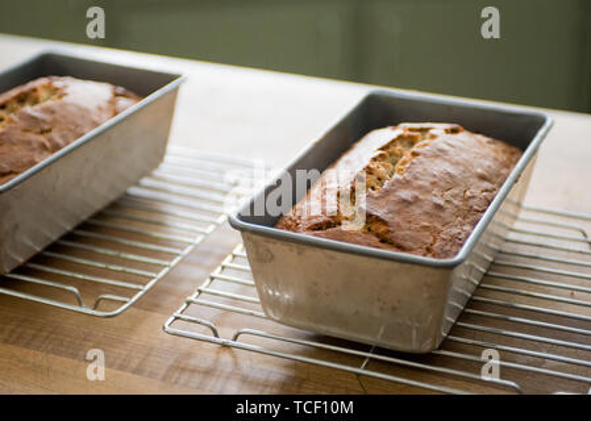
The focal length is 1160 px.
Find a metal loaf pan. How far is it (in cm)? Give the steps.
Position in the image: (385, 274)
Edge pixels: (279, 321), (542, 113)
Size in the image = √((542 - 279)² + (321 - 113)²) = 335 px
Real size ≈ 19.0 cm
Depth = focal length · real size / size in the image = 1160 · 19.0 / 335 = 65.8 cm
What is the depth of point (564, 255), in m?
0.783
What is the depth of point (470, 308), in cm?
72.4
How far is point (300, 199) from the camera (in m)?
0.738
